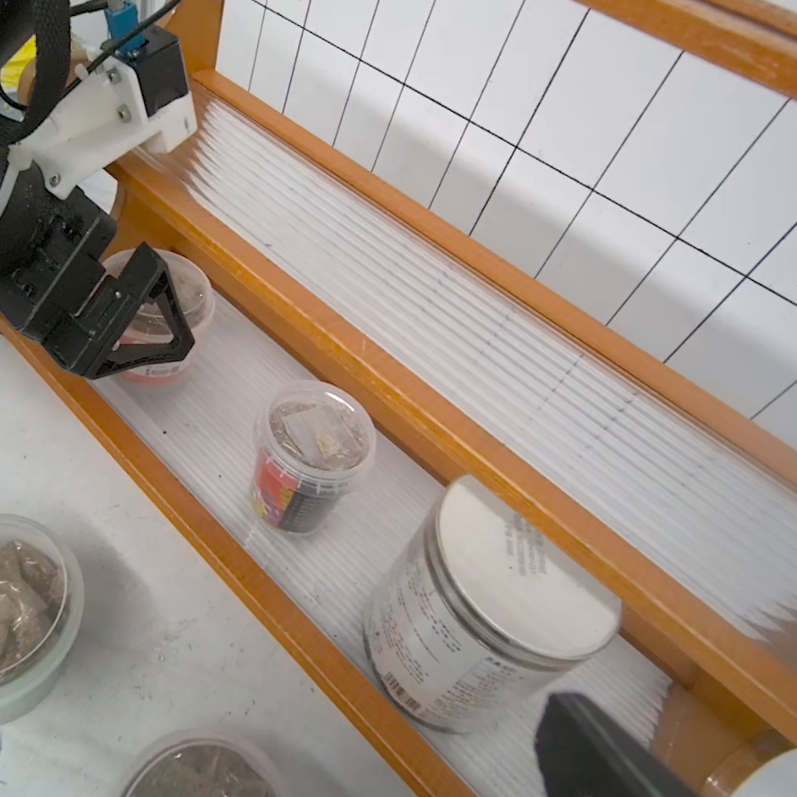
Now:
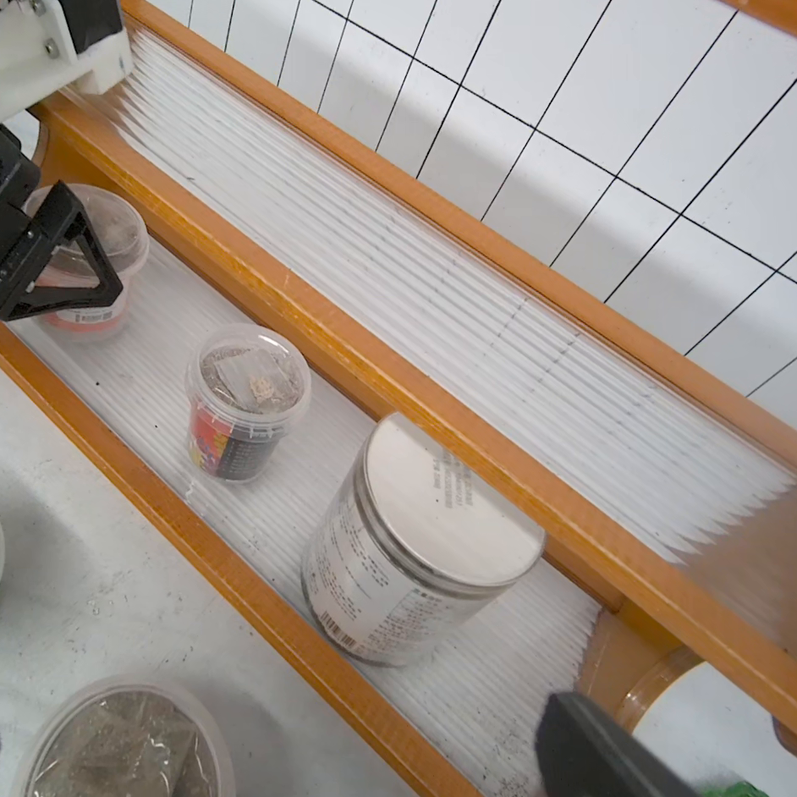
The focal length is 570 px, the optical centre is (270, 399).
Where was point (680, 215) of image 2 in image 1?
[746, 277]
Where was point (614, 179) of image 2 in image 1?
[675, 240]
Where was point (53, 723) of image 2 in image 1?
[131, 774]
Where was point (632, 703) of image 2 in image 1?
[713, 788]
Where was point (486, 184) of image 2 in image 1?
[541, 243]
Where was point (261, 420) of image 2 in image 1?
[327, 476]
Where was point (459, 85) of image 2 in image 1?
[515, 147]
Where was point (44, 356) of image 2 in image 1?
[116, 405]
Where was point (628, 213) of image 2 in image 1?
[690, 274]
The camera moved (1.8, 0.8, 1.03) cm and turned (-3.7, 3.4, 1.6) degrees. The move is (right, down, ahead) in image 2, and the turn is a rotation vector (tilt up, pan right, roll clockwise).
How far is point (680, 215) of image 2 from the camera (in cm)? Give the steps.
In image 1: (746, 277)
Lens distortion: small, but non-square pixels can throw off triangulation
Estimated depth ≈ 46.3 cm
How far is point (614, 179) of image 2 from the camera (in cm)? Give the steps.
In image 1: (675, 240)
Lens distortion: small, but non-square pixels can throw off triangulation
Estimated depth ≈ 48.0 cm
